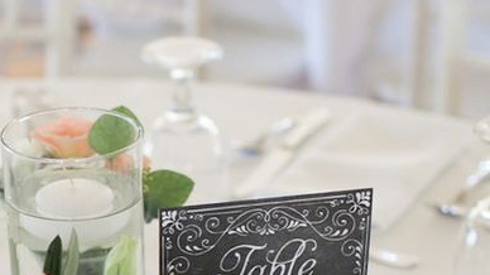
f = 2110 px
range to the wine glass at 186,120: 5.5 ft
